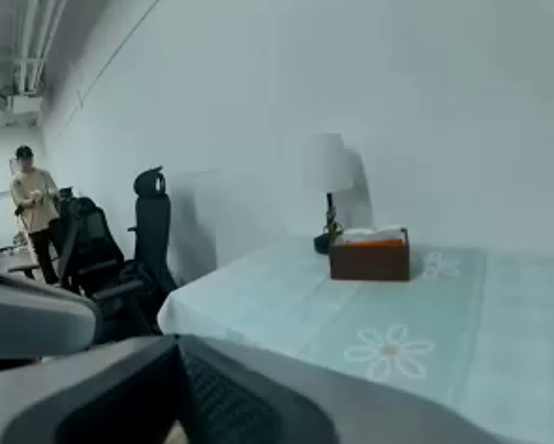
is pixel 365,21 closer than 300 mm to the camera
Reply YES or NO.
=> NO
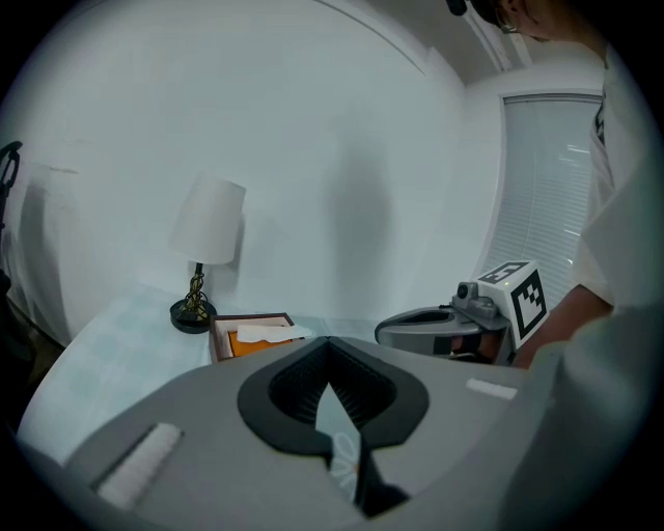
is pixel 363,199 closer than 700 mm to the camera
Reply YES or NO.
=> YES
